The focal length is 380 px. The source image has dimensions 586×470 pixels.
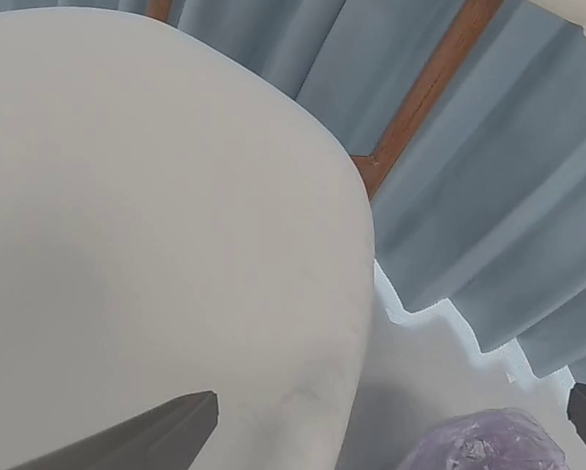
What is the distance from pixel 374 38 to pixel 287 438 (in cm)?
47.3

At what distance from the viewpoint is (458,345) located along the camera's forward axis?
2.571 ft

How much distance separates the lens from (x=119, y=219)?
189mm

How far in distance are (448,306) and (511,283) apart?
0.609ft

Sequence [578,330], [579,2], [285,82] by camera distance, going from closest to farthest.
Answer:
[579,2], [285,82], [578,330]

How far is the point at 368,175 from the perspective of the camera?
37.7cm

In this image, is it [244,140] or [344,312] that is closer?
[344,312]

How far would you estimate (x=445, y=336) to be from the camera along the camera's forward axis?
788mm

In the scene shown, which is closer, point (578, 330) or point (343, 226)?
point (343, 226)

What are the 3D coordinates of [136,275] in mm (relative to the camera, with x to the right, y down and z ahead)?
(-73, 19, 176)

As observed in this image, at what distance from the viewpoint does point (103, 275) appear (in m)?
0.17

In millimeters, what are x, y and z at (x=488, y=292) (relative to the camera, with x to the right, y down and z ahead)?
(400, 127, 705)

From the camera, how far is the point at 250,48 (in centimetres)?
58.4

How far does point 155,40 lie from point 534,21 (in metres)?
0.43

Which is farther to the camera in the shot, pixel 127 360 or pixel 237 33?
pixel 237 33

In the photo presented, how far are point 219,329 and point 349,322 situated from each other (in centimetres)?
6.9

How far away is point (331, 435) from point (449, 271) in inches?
21.88

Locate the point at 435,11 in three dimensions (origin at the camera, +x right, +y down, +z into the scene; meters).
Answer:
(0.185, -0.311, 0.440)

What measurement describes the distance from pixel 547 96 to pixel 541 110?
24mm

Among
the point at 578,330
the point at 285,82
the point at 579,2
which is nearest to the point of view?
the point at 579,2

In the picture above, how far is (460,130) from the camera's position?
0.51 meters

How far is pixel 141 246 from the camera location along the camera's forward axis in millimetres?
185

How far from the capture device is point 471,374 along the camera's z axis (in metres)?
0.75
